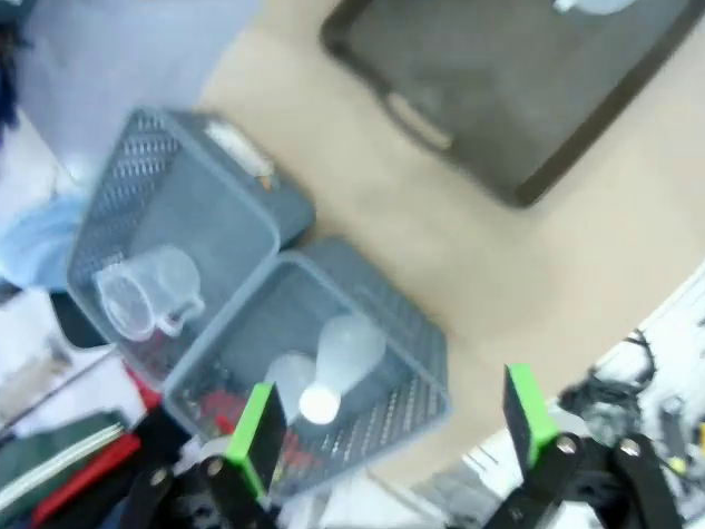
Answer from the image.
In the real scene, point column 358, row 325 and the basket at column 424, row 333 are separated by 8.1 cm, point to point.
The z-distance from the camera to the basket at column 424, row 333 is 44.0 cm.
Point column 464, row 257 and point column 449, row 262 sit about 1.9 cm from each other.
